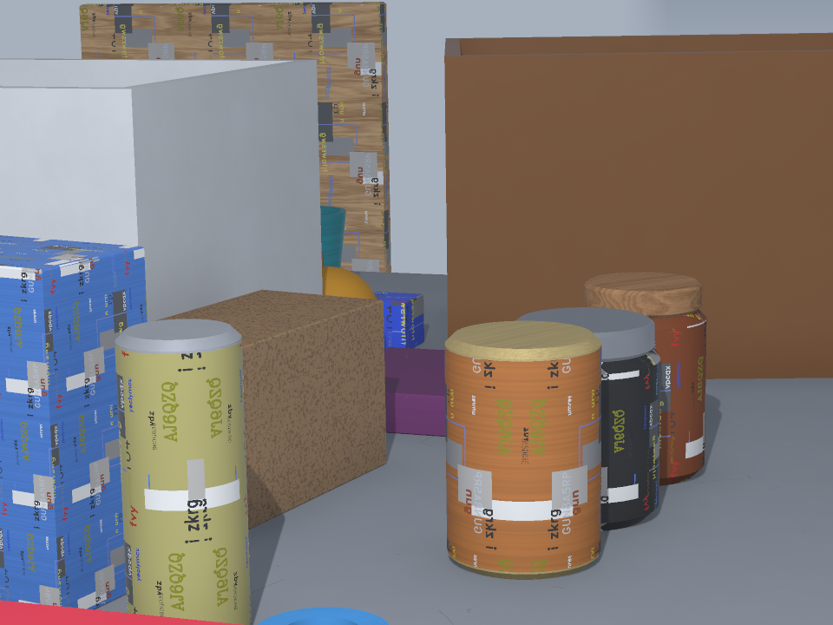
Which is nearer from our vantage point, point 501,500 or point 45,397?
point 45,397

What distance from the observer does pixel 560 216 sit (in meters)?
1.253

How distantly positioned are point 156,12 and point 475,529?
287.7cm

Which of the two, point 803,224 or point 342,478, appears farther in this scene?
point 803,224

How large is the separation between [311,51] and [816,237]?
2372 mm

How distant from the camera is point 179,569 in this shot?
779 millimetres

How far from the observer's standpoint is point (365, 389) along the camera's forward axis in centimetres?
104.6

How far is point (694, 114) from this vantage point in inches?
48.76

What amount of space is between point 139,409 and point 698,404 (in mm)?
366

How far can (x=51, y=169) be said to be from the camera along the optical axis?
100.2 centimetres

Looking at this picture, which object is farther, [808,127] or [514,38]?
[514,38]

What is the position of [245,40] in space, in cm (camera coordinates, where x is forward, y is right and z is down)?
(357.3, -32.5, -51.9)

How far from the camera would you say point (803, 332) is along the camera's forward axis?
1265mm

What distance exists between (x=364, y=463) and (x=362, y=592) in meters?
0.197

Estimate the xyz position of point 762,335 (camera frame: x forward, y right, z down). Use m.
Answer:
(1.266, 0.234, 0.016)

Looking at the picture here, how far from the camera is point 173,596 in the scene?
78.2 centimetres

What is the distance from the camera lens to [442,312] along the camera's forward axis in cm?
152.3
